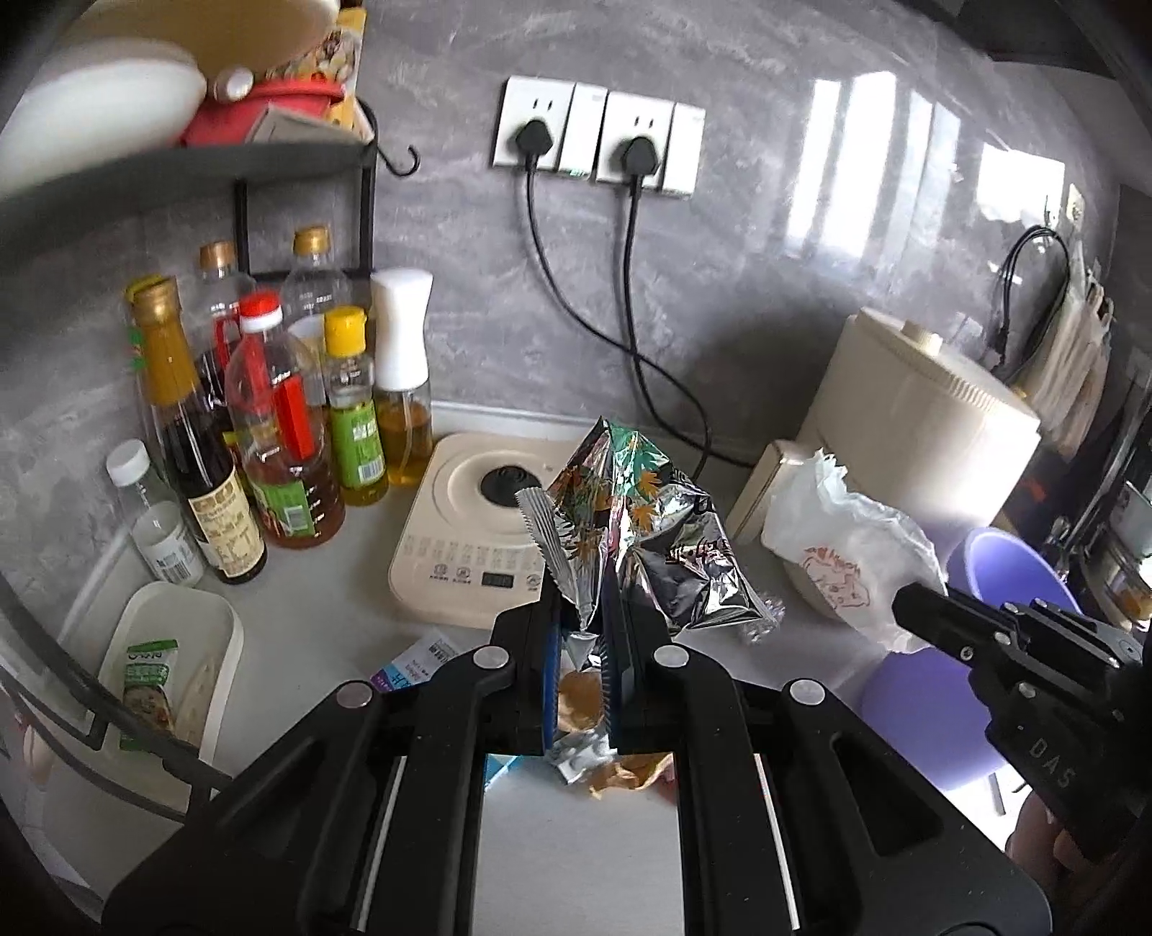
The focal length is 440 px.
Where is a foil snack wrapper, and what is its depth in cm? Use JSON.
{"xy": [621, 505], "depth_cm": 12.6}
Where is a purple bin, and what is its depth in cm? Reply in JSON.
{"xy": [918, 700], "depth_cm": 20.4}
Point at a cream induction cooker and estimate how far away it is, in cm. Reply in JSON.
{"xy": [466, 560], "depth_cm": 33.4}
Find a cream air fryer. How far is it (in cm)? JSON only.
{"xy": [929, 437], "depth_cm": 24.4}
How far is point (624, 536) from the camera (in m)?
0.124
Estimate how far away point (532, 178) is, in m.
0.319
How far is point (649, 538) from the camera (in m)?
0.131
